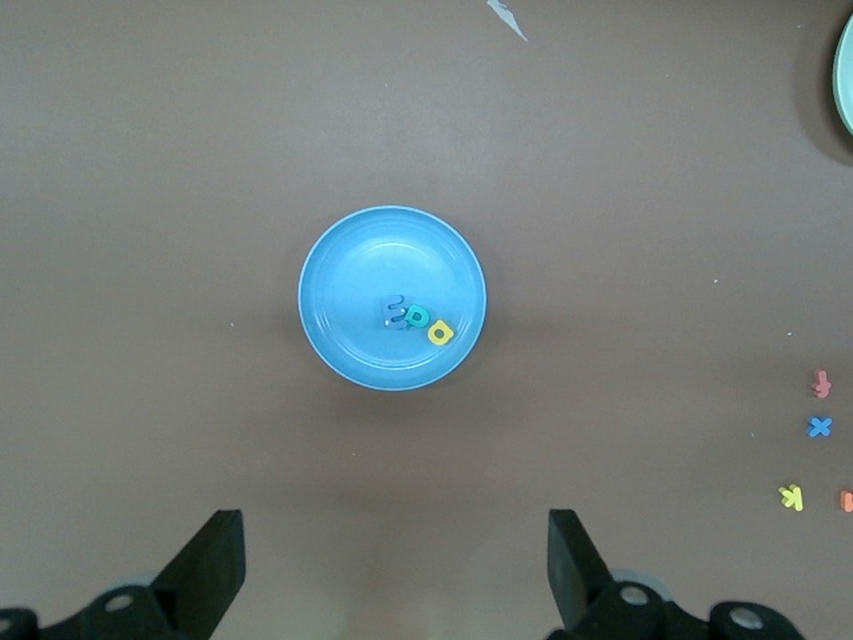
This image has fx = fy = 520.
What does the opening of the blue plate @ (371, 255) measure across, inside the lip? Around 0.185 m
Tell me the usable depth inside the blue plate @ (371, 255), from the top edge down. Around 0.017 m
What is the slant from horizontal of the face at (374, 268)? Around 1°
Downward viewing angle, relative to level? Around 79°
